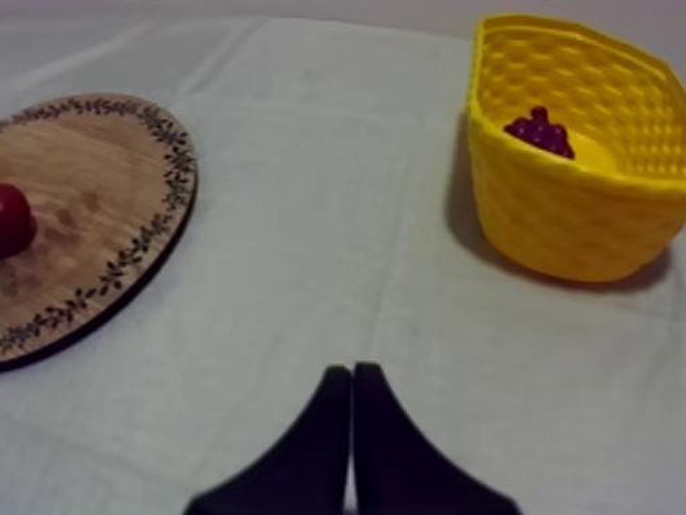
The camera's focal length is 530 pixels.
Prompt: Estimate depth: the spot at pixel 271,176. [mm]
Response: 404

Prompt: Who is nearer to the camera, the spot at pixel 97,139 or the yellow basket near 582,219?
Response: yellow basket near 582,219

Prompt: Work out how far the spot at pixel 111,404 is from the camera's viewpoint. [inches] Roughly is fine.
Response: 11

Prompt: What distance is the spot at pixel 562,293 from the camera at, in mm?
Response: 336

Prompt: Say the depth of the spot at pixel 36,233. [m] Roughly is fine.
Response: 0.36

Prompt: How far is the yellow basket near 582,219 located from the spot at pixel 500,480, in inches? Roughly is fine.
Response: 6

